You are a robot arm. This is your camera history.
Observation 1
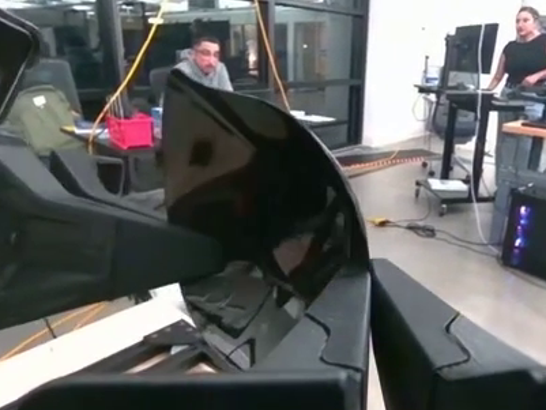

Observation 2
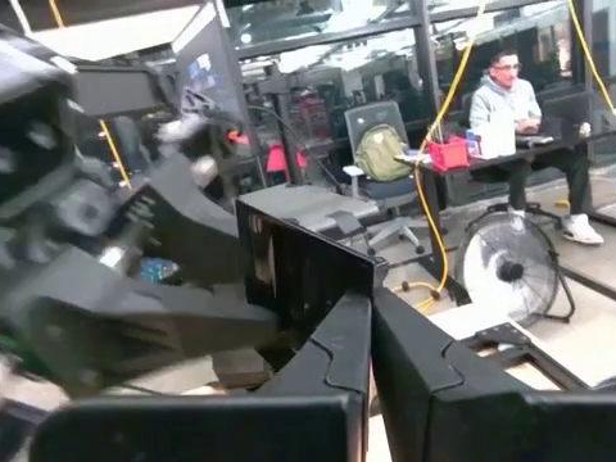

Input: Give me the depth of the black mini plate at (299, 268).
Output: 0.4 ft.
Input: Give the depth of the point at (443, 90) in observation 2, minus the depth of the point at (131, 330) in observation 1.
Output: 9.3 ft.
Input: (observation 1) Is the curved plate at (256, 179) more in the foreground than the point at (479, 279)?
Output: Yes.
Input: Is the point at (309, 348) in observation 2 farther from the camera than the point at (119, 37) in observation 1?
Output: No.
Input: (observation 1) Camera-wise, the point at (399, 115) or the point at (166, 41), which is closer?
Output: The point at (166, 41).
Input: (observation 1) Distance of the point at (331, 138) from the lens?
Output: 17.7 ft.
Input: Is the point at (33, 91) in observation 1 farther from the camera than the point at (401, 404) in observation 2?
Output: Yes.
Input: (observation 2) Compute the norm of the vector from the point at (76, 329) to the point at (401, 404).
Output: 0.4 ft.
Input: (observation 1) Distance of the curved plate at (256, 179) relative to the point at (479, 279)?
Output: 8.7 ft.
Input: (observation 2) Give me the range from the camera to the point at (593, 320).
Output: 6.3 ft.
